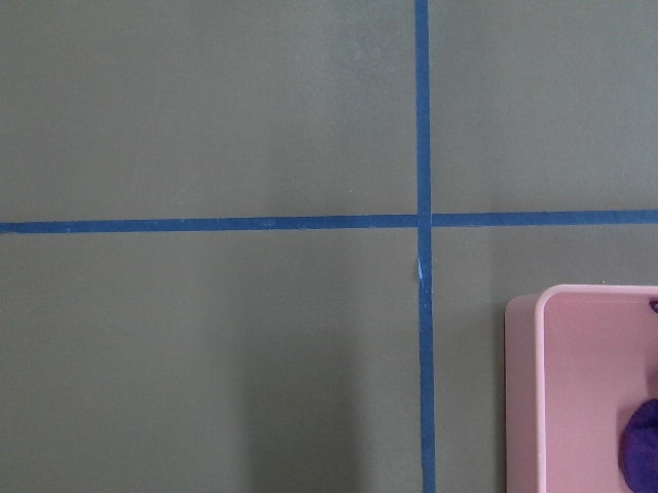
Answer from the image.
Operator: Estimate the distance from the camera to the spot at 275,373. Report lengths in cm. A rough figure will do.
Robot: 36 cm
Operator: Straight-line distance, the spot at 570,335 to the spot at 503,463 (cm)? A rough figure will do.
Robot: 10 cm
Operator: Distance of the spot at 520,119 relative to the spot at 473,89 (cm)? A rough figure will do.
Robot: 4 cm
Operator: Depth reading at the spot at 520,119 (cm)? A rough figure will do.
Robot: 36 cm
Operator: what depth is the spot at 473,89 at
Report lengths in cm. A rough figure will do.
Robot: 36 cm
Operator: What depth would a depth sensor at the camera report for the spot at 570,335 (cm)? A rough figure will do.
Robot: 34 cm
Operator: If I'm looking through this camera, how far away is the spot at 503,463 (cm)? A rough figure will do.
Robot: 34 cm
